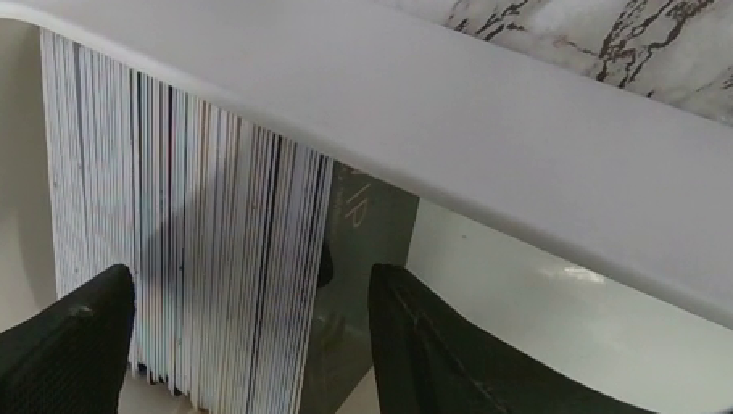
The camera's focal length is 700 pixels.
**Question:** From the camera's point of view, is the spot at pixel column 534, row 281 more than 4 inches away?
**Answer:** yes

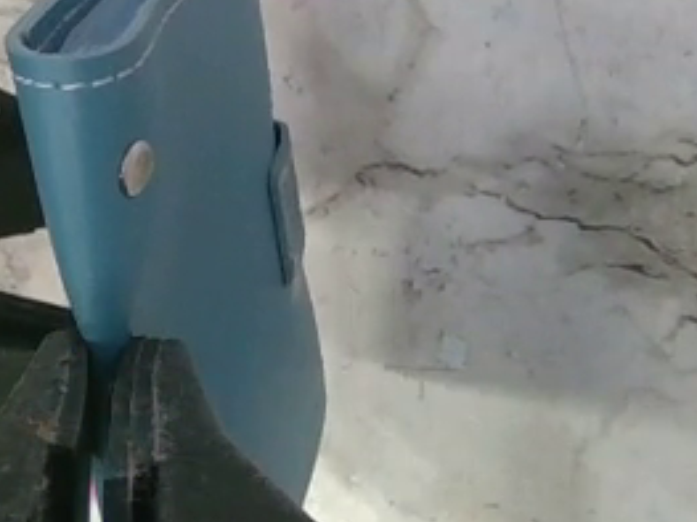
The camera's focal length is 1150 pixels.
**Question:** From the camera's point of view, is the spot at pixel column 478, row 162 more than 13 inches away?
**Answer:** no

